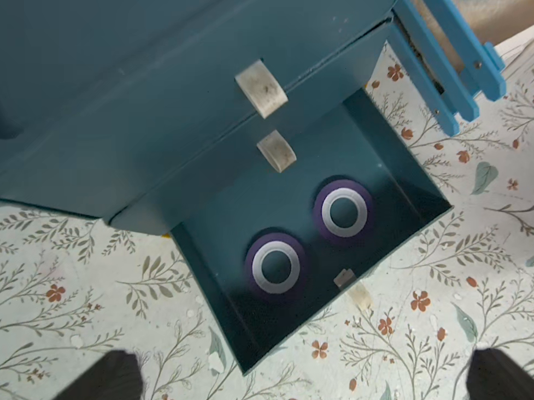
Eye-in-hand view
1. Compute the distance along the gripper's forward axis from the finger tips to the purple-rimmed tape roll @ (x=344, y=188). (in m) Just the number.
0.219
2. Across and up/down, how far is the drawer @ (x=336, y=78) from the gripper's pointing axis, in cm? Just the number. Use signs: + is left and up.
[-1.4, 2.8]
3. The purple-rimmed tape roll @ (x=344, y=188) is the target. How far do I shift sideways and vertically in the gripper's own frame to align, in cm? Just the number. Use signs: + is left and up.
[-2.7, -7.9]
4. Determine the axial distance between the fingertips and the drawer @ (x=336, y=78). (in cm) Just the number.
16.4
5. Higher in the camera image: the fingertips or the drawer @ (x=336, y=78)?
the drawer @ (x=336, y=78)
